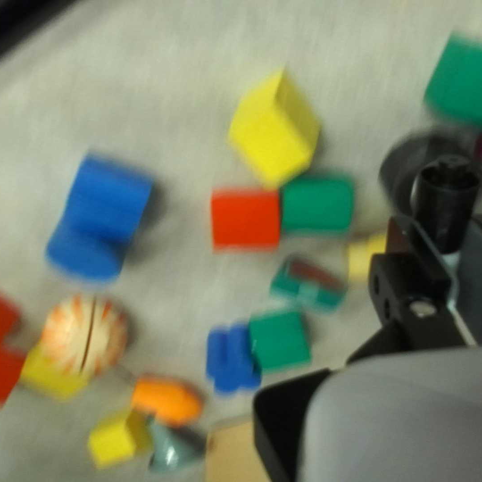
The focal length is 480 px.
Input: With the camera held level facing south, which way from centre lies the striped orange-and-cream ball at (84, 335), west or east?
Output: East
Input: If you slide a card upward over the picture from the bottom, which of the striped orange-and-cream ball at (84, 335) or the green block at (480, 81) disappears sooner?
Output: The striped orange-and-cream ball
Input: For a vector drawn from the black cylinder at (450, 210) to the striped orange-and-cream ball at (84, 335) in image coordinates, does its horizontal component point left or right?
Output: Left
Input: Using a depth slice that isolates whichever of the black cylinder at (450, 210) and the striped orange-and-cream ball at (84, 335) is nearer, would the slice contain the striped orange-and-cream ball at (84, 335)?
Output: No
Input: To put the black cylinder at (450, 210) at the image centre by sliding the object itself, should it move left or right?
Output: Left
